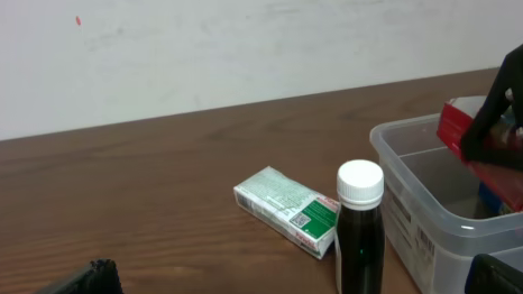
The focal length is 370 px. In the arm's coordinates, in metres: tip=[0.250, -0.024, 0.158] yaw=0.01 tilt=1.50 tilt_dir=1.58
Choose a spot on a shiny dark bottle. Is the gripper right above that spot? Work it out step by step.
Shiny dark bottle: pixel (360, 177)
Where the gripper would land: below the image
Offset right in the image ≈ 0.044 m
Offset up in the image ≈ 0.122 m
Image right, in the arm's axes = (cos(yaw), sin(yaw)) = (cos(0.01), sin(0.01)) = (1.000, 0.010)
Image up, in the arm's axes = (-sin(yaw), cos(yaw)) = (-0.010, 1.000)
Move = offset right × image right + offset up × image up = 0.044 × (1.000, 0.010) + 0.122 × (-0.010, 1.000) = (0.043, 0.122) m
Target = tip + move = (0.250, -0.024) + (0.043, 0.122) = (0.293, 0.098) m
Distance to move = √(0.043² + 0.122²) = 0.129 m
Lined up (within 0.02 m)? 0.129 ≥ 0.02, so no
